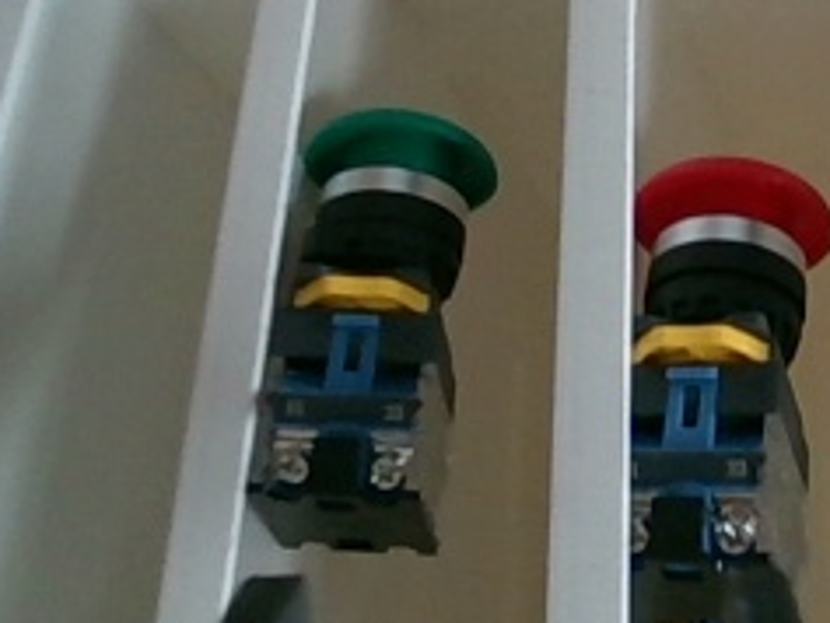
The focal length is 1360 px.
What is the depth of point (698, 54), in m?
0.318
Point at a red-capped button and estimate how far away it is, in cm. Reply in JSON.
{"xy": [730, 358], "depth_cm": 22.0}
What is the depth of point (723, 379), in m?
0.218
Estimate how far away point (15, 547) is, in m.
0.265
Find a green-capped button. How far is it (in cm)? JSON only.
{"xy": [390, 323], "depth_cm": 23.7}
